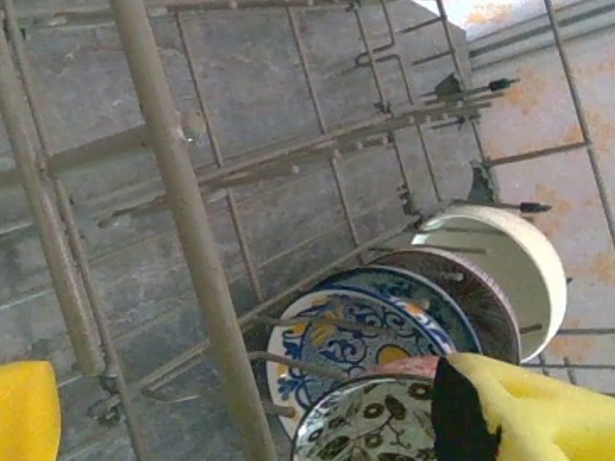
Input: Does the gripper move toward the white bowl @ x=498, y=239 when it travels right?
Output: Yes
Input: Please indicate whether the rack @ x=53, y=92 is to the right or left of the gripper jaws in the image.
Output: Left
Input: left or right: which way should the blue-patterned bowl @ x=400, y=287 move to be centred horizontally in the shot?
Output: Left
